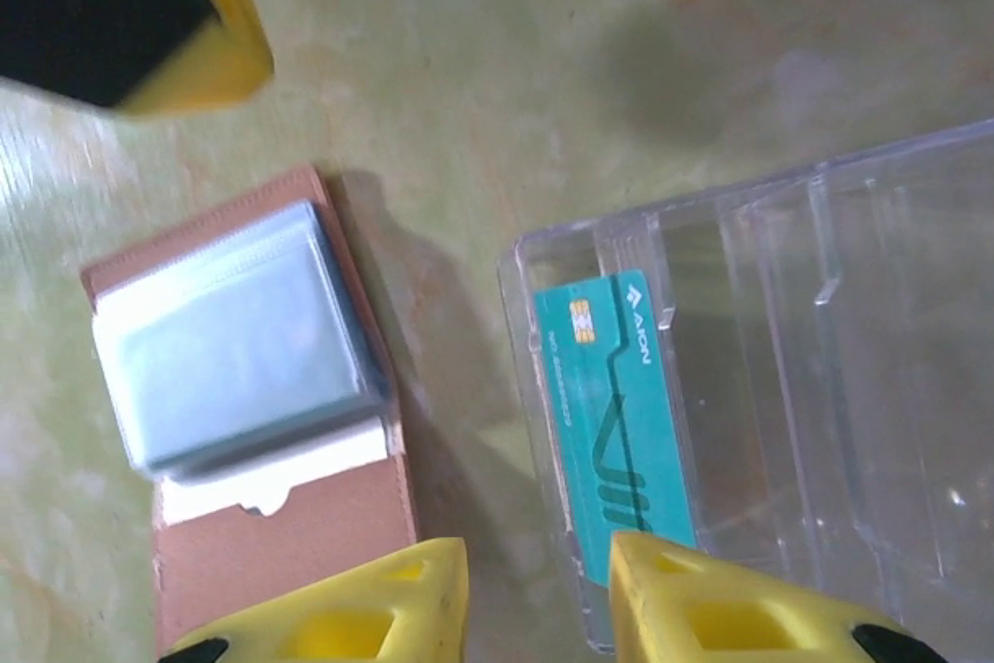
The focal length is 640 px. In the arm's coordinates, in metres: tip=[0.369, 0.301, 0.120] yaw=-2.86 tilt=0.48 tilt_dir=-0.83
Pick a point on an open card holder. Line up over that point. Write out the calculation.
Open card holder: pixel (247, 382)
Spot straight below the gripper: (602, 453)
Gap right in the picture ≈ -0.119 m
Gap up in the picture ≈ 0.016 m
Picture right, in the arm's axes = (cos(yaw), sin(yaw)) = (cos(-2.86), sin(-2.86)) = (-0.961, -0.278)
Picture up, in the arm's axes = (-sin(yaw), cos(yaw)) = (0.278, -0.961)
Move = gap right * picture right + gap up * picture up = -0.119 * (-0.961, -0.278) + 0.016 * (0.278, -0.961) = (0.119, 0.018) m
Goal = tip + move = (0.369, 0.301) + (0.119, 0.018) = (0.488, 0.319) m
Length of the move = sqrt(0.119^2 + 0.018^2) = 0.120 m
Lined up to begin with (within 0.02 m)? 0.120 >= 0.02, so no
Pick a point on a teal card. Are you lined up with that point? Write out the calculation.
Teal card: pixel (612, 397)
Spot straight below the gripper: (602, 453)
Gap right in the picture ≈ 0.003 m
Gap up in the picture ≈ 0.015 m
Picture right, in the arm's axes = (cos(yaw), sin(yaw)) = (cos(-2.86), sin(-2.86)) = (-0.961, -0.278)
Picture up, in the arm's axes = (-sin(yaw), cos(yaw)) = (0.278, -0.961)
Move = gap right * picture right + gap up * picture up = 0.003 * (-0.961, -0.278) + 0.015 * (0.278, -0.961) = (0.001, -0.015) m
Goal = tip + move = (0.369, 0.301) + (0.001, -0.015) = (0.370, 0.286) m
Length of the move = sqrt(0.001^2 + (-0.015)^2) = 0.015 m
Lined up (within 0.02 m)? 0.015 < 0.02, so yes
